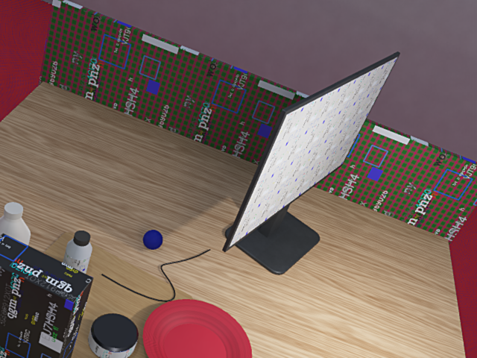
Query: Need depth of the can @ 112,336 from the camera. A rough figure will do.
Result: Around 115cm.
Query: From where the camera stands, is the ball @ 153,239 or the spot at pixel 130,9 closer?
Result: The ball @ 153,239.
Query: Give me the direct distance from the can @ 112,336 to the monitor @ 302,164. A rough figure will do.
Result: Around 53cm.
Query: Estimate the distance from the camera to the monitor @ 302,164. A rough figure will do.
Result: Around 139cm.
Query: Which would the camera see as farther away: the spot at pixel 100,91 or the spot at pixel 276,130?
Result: The spot at pixel 100,91.
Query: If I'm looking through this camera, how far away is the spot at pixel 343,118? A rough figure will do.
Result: Around 145cm.
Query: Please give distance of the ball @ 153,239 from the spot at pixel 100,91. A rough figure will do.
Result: Around 57cm.
